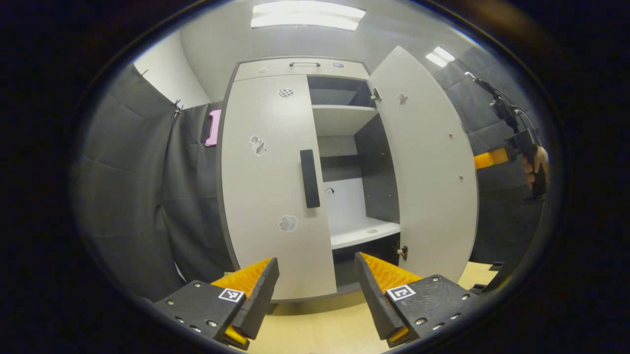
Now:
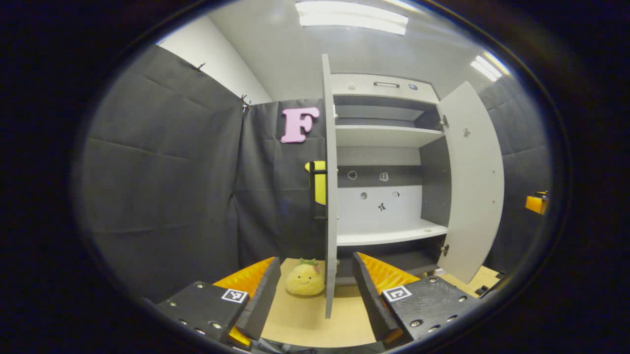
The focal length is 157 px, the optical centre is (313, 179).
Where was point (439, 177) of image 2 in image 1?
[376, 164]
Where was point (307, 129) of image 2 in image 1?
hidden
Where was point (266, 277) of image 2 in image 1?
on the gripper
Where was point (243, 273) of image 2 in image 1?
on the gripper
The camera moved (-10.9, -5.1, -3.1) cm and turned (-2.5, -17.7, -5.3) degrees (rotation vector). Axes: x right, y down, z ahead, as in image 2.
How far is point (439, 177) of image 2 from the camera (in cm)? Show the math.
Same point in image 1: (376, 164)
Lens distortion: too large to triangulate
Estimated depth ≈ 49.8 cm
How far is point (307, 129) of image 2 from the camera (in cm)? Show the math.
Same point in image 1: hidden, so can't triangulate
Estimated depth ≈ 110.7 cm
